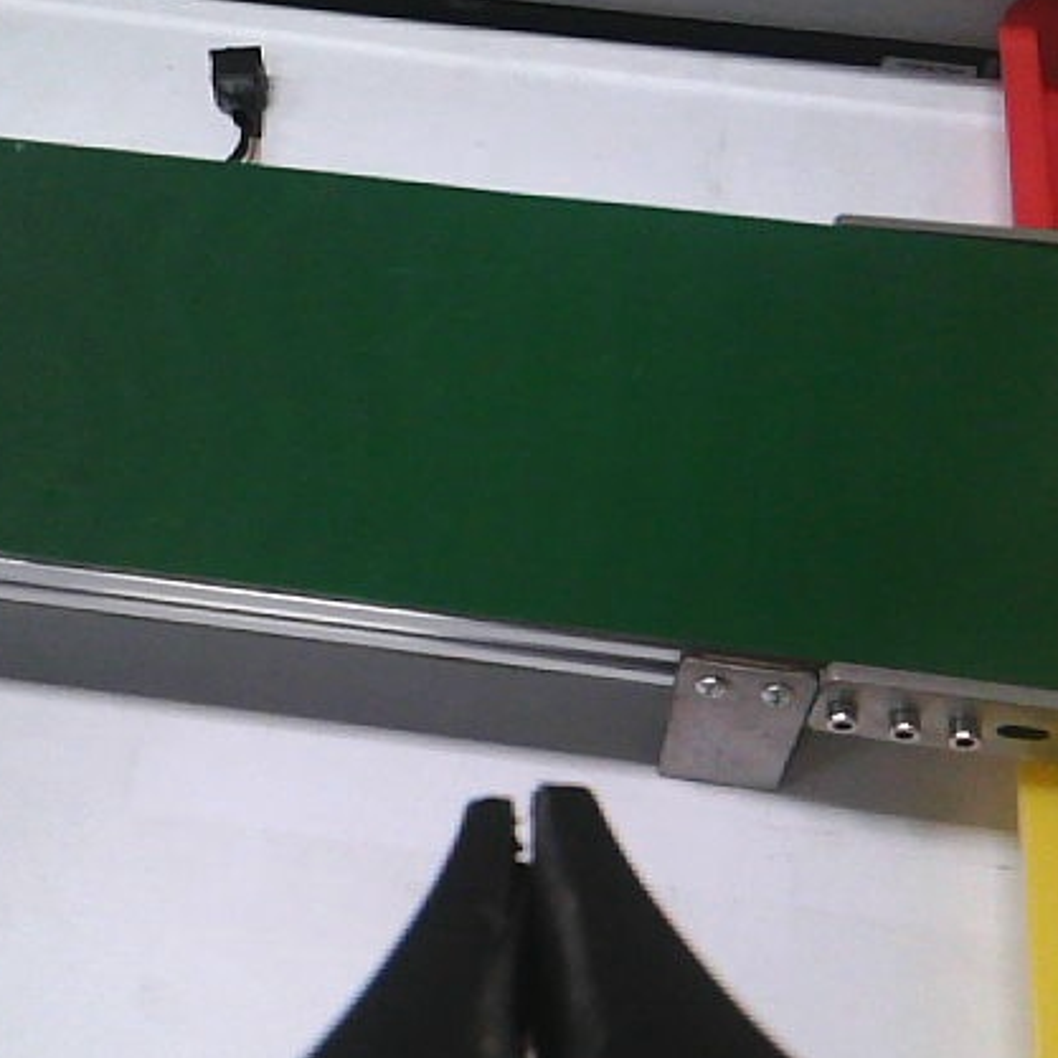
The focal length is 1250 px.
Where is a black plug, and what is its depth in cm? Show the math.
Pixel: (239, 77)
Edge pixels: (231, 49), (255, 145)
Apparent size = sqrt((255 - 231)^2 + (145 - 49)^2) = 99 px
Actual size ≈ 4.1 cm
Distance = focal length * actual size / apparent size = 1250 * 4.1 / 99 = 51.8 cm
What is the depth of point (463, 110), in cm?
50.9
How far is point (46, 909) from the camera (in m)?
0.336
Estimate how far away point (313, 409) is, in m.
0.337
